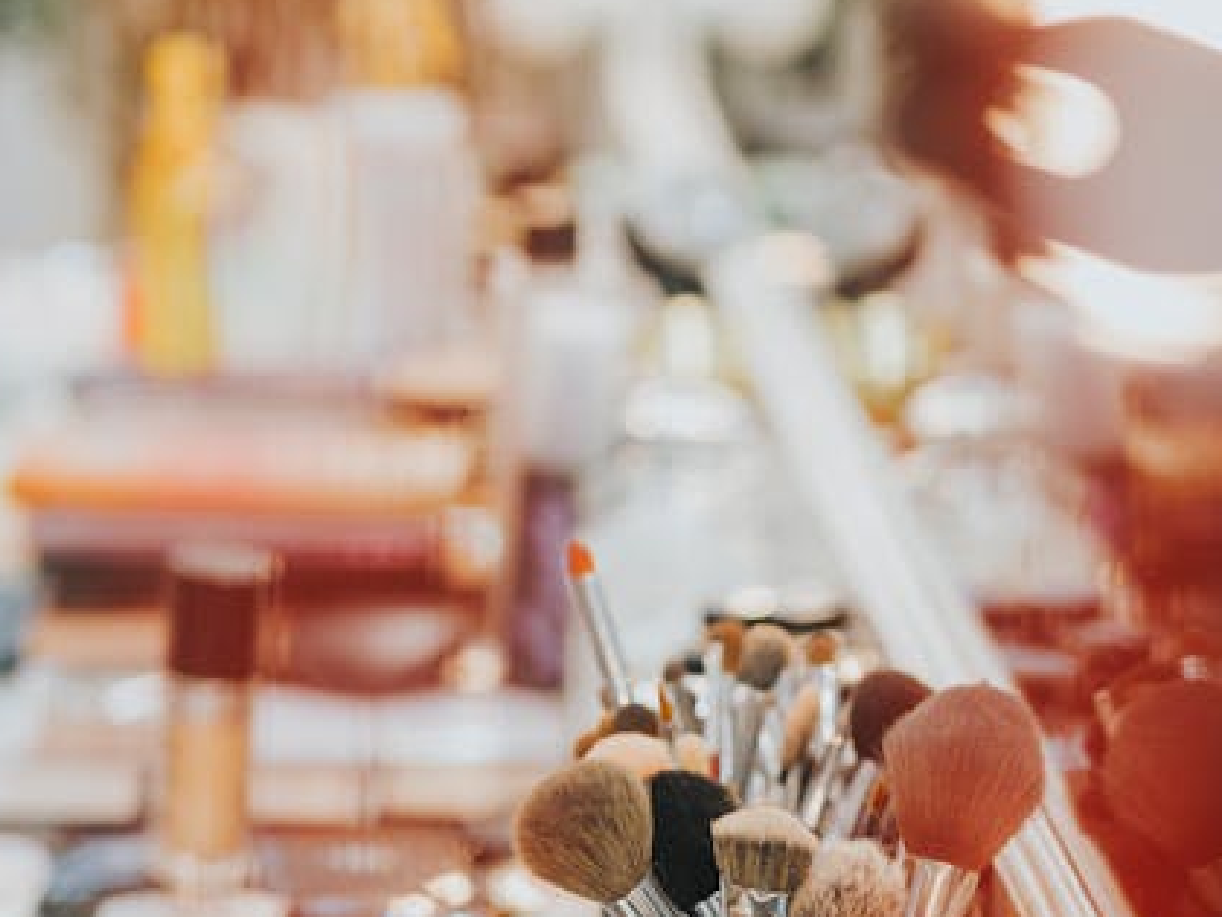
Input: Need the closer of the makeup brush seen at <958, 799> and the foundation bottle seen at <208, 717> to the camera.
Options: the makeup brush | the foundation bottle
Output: the makeup brush
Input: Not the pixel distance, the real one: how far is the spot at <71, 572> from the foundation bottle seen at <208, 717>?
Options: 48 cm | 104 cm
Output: 48 cm
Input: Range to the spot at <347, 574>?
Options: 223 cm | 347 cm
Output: 223 cm
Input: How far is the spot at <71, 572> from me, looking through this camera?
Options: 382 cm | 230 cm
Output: 230 cm
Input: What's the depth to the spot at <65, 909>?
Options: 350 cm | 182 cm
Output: 182 cm
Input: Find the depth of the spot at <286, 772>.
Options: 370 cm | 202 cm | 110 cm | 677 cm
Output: 202 cm
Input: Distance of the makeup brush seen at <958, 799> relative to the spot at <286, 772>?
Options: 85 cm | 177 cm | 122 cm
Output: 85 cm
